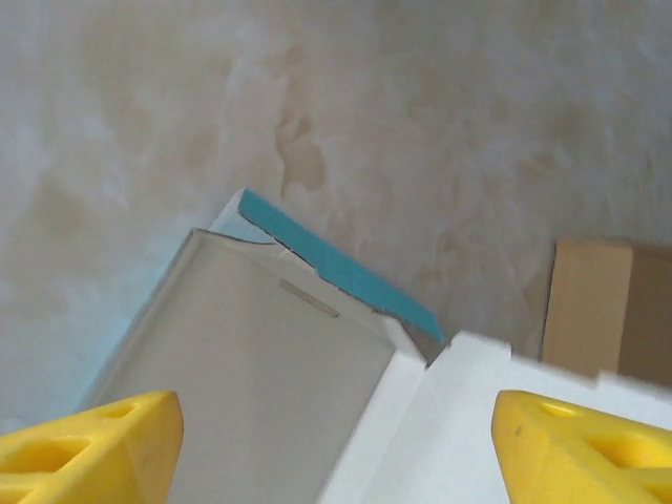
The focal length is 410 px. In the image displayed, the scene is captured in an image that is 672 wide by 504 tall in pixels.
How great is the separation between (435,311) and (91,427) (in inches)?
8.46

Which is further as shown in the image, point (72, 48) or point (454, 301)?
point (454, 301)

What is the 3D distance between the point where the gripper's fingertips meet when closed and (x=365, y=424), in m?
0.155

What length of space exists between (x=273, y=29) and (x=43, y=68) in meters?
0.106

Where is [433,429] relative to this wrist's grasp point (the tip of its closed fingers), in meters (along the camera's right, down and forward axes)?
(0.046, 0.048, 0.104)

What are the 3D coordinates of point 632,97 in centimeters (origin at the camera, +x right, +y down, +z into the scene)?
(24.3, -13.1, 33.5)

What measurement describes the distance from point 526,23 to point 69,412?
35.5 cm

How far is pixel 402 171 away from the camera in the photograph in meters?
0.246

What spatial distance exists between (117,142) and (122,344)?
9.2 centimetres

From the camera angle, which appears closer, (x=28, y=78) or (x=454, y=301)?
(x=28, y=78)

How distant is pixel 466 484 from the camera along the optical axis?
0.564ft

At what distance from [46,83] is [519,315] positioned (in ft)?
0.984

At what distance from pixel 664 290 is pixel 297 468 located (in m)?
0.261

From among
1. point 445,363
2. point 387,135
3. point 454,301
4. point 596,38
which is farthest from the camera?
point 596,38

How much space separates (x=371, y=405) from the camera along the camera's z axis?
0.240 metres

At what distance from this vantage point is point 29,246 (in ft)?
0.563

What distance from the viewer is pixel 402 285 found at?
24.9cm

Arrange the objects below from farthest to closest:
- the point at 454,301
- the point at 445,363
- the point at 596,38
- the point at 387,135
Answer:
1. the point at 596,38
2. the point at 454,301
3. the point at 387,135
4. the point at 445,363

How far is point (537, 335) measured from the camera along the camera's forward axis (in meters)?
0.298

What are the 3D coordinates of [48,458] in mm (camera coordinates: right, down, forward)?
(-50, 35, 71)

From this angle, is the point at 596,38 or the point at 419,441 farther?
the point at 596,38

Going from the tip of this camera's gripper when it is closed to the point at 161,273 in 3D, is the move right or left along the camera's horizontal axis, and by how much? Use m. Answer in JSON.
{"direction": "left", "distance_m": 0.083}

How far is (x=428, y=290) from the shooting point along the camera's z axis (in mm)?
257

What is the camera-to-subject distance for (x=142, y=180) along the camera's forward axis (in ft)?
0.619

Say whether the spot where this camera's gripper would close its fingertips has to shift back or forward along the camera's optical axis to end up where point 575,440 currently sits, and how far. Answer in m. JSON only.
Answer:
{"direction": "back", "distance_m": 0.025}

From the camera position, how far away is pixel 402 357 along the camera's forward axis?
241mm

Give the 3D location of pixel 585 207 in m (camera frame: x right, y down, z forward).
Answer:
(0.192, -0.038, 0.315)
